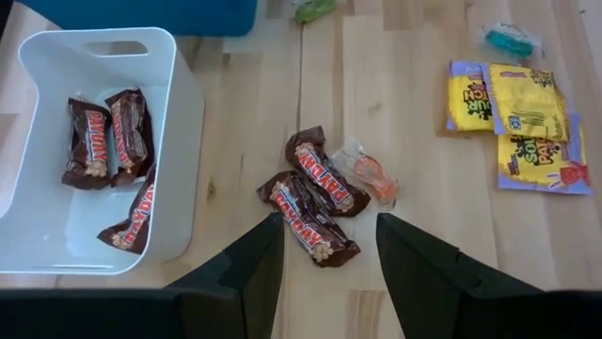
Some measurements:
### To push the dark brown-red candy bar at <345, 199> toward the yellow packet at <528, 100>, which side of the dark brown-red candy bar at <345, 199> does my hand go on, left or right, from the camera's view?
left

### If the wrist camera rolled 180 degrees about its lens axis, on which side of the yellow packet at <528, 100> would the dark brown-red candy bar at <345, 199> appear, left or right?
right

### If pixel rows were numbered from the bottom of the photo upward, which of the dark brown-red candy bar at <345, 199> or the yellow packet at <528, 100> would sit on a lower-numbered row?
the dark brown-red candy bar

